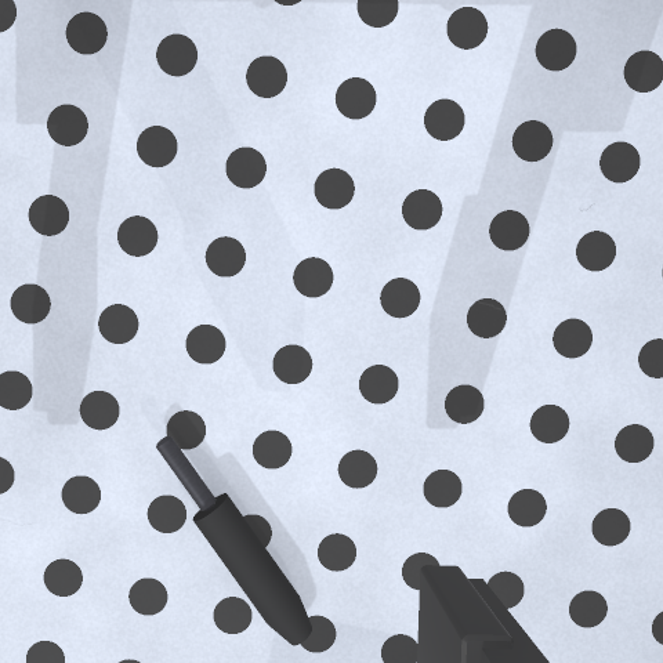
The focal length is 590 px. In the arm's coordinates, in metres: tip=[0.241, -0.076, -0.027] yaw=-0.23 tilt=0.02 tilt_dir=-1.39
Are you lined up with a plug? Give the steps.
Plug: at (241, 551)
Spot straight below the gripper: (213, 543)
Offset right in the image ≈ 0.006 m
Offset up in the image ≈ 0.002 m
Image right, in the arm's axes = (cos(yaw), sin(yaw)) = (cos(-0.23), sin(-0.23)) = (0.974, -0.228)
Image up, in the arm's axes = (-sin(yaw), cos(yaw)) = (0.228, 0.974)
Move = offset right * image right + offset up * image up = 0.006 * (0.974, -0.228) + 0.002 * (0.228, 0.974) = (0.006, 0.001) m
Target = tip + move = (0.241, -0.076) + (0.006, 0.001) = (0.247, -0.075) m
Distance to move = sqrt(0.006^2 + 0.001^2) = 0.006 m
Lined up (within 0.02 m)? 0.006 < 0.02, so yes
